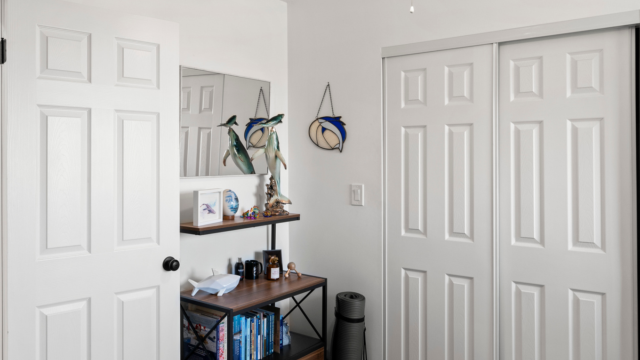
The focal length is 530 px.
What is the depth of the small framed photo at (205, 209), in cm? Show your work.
Edge pixels: (206, 189), (206, 224)
True span: about 17.8 cm
Span in pixels = 224 - 189 = 35 px
Depth = focal length * true span / span in pixels = 530 * 17.8 / 35 = 269.5 cm
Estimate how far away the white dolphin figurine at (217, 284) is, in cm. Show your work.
Edge pixels: (188, 282), (239, 280)
True span: about 25.5 cm
Span in pixels = sqrt((239 - 188)^2 + (282 - 280)^2) = 51 px
Depth = focal length * true span / span in pixels = 530 * 25.5 / 51 = 265.0 cm
